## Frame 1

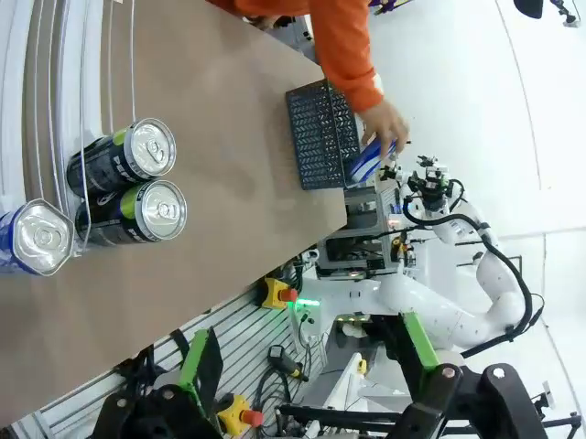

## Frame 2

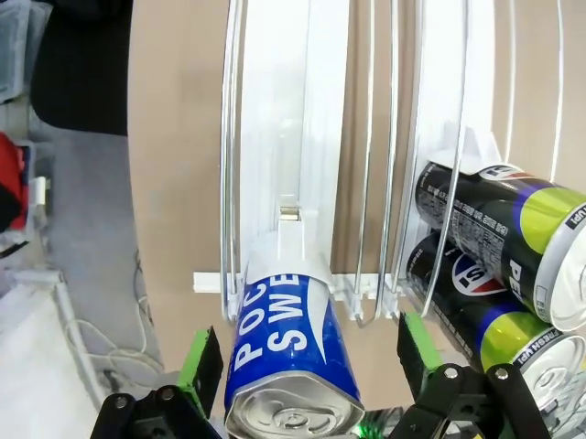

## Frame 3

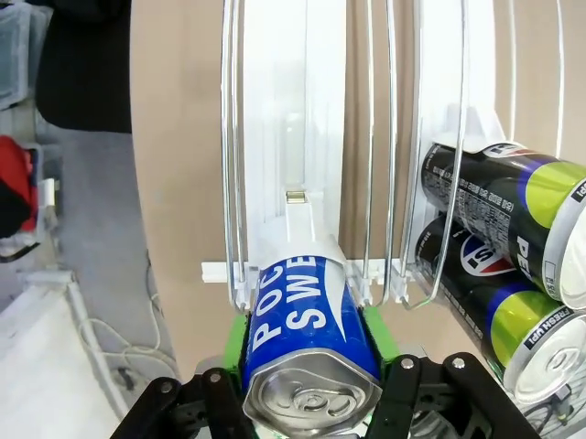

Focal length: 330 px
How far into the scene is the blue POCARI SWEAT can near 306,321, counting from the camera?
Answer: Around 109mm.
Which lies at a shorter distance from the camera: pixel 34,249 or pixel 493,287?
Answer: Closer: pixel 493,287
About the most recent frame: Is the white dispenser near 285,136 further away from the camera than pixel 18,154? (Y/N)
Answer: N.
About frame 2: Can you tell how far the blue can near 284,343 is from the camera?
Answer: About 115mm from the camera.
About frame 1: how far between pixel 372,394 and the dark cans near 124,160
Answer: Roughly 1030mm in a straight line.
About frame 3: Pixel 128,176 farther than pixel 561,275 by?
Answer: By about 1024mm.
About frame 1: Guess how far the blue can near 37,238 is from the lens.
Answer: I'd say 176mm.
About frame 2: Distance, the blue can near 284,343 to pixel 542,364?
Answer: Somewhere around 116mm.
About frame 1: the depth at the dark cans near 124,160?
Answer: Approximately 258mm.
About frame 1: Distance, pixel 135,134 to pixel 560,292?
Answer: Roughly 5153mm.
